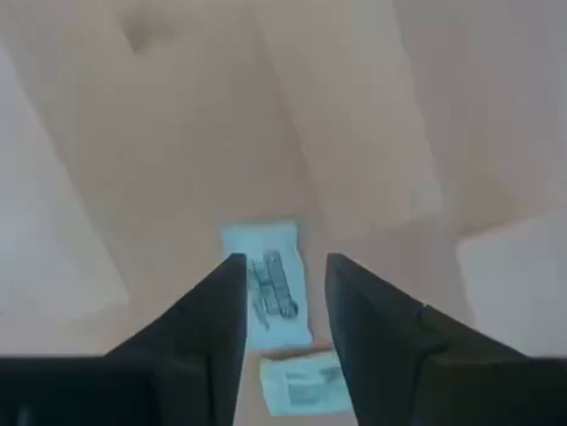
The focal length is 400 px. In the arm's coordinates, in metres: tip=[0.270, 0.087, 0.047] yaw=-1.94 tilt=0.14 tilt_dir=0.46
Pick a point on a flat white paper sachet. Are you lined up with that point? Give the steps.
Flat white paper sachet: pixel (269, 284)
Spot straight below the gripper: (291, 210)
Offset right in the image ≈ -0.009 m
Offset up in the image ≈ -0.035 m
Image right, in the arm's axes = (cos(yaw), sin(yaw)) = (cos(-1.94), sin(-1.94)) = (-0.361, -0.933)
Image up, in the arm's axes = (-sin(yaw), cos(yaw)) = (0.933, -0.361)
Move = offset right × image right + offset up × image up = -0.009 × (-0.361, -0.933) + (-0.035) × (0.933, -0.361) = (-0.029, 0.021) m
New position = tip + move = (0.270, 0.087) + (-0.029, 0.021) = (0.241, 0.108) m
Distance to move = √((-0.029)² + 0.021²) = 0.036 m
Lined up (within 0.02 m)? 0.036 ≥ 0.02, so no
